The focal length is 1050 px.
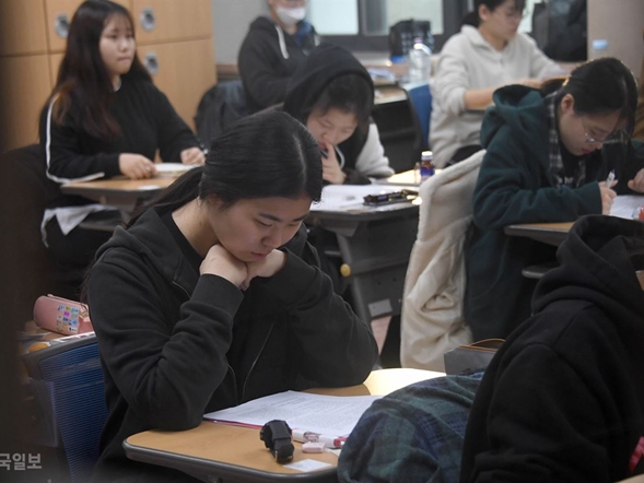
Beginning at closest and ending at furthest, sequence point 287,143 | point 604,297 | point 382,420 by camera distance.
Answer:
point 604,297
point 382,420
point 287,143

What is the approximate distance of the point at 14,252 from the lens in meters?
0.53

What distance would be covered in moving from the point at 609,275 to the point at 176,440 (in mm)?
714

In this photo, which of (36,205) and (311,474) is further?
(311,474)

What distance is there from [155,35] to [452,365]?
4725 millimetres

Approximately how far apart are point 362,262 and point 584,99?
94 cm

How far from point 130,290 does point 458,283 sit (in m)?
1.65

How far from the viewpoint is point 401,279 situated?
11.8 feet

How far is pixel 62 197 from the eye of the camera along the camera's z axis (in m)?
3.98

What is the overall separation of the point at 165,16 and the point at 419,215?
11.8ft

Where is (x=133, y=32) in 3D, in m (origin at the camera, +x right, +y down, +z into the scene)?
(-0.74, -0.82, 4.11)

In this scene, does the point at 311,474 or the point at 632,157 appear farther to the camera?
the point at 632,157

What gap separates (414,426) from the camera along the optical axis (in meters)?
1.29

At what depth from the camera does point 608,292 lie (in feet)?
3.62

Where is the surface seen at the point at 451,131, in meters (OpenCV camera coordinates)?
(0.59, -0.50, 4.78)

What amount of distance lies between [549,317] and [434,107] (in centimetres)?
383

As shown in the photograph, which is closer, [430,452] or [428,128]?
[430,452]

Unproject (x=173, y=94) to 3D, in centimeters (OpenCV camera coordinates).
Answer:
(-89, -88, 627)

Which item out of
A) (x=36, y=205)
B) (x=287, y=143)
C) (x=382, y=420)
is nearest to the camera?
(x=36, y=205)

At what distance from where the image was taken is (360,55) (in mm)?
7270

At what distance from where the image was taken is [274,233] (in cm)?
168

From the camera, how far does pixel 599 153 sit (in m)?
3.05

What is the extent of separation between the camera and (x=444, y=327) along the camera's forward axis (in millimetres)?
3059
